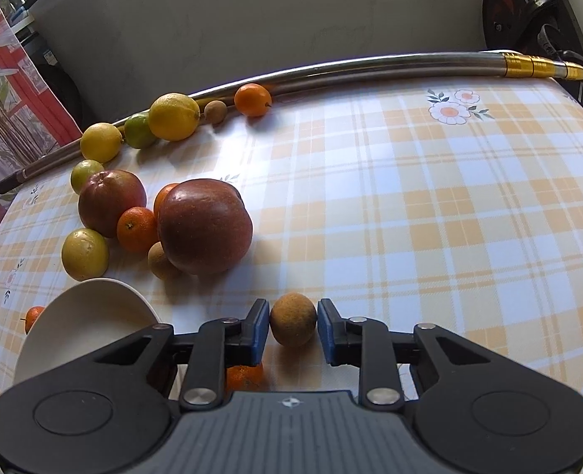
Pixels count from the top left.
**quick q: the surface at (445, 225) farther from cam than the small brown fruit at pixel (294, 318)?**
Yes.

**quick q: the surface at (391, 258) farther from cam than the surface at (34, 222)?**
No.

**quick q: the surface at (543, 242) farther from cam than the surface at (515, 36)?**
No.

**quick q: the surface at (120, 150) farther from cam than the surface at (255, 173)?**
Yes.

